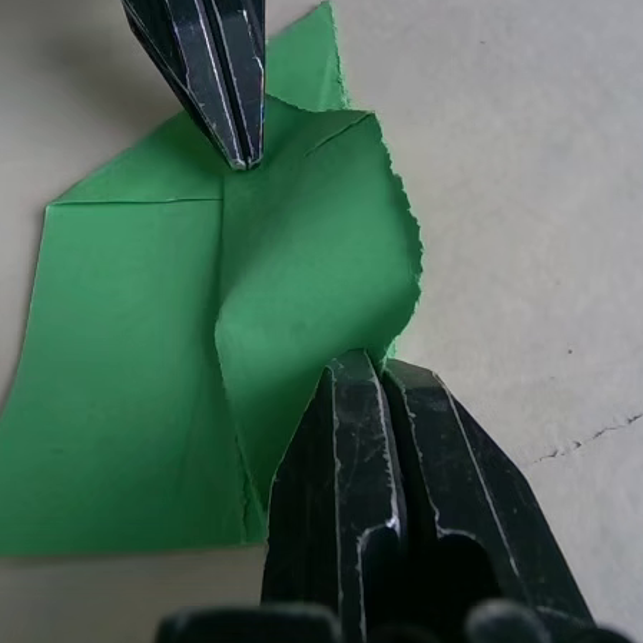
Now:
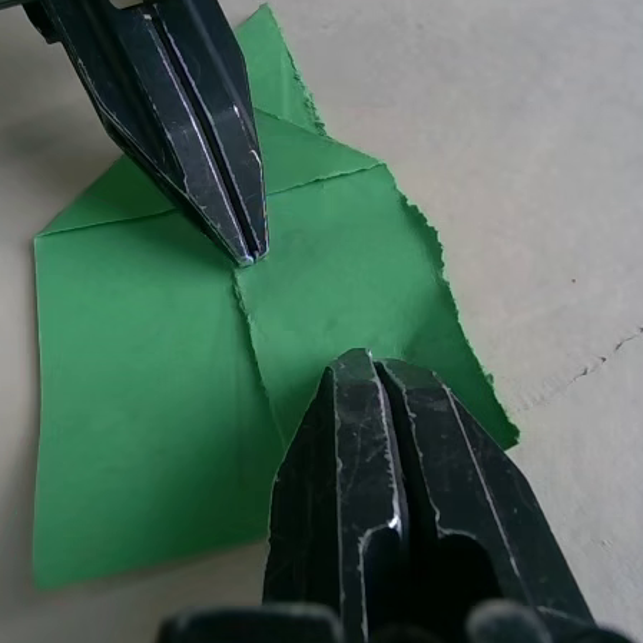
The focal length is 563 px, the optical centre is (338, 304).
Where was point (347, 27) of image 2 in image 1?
[405, 32]
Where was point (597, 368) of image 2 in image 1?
[569, 453]
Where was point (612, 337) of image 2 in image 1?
[594, 422]
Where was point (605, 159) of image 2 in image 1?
[642, 224]
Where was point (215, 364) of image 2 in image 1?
[184, 364]
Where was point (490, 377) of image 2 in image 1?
hidden
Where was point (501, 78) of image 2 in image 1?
[554, 113]
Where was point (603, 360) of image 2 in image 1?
[577, 445]
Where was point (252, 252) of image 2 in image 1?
moved
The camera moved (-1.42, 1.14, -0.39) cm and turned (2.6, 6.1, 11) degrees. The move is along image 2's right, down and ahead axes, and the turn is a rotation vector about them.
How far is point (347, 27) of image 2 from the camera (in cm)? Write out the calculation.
In image 1: (405, 32)
Lens distortion: small
Corrected for the turn = (405, 32) rotated by (-2.6, -6.1, -11) degrees = (295, 61)
Parallax in x = 295 − 347 = -52 px
Pixels from centre = 295 − 338 = -43 px
Depth = (focal length × move right − pixels from centre × move ahead) / parallax = (563 × (-1.42) − (-43) × (-0.39)) / (-52) = (-799.46 − 16.77) / (-52) = -816.23 / (-52) = 15.7 cm
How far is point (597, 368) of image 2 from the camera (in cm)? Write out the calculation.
In image 1: (569, 453)
Lens distortion: small
Corrected for the turn = (569, 453) rotated by (-2.6, -6.1, -11) degrees = (530, 434)
Parallax in x = 530 − 597 = -67 px
Pixels from centre = 530 − 338 = 192 px
Depth = (focal length × move right − pixels from centre × move ahead) / parallax = (563 × (-1.42) − 192 × (-0.39)) / (-67) = (-799.46 − (-74.88)) / (-67) = -724.58 / (-67) = 10.8 cm
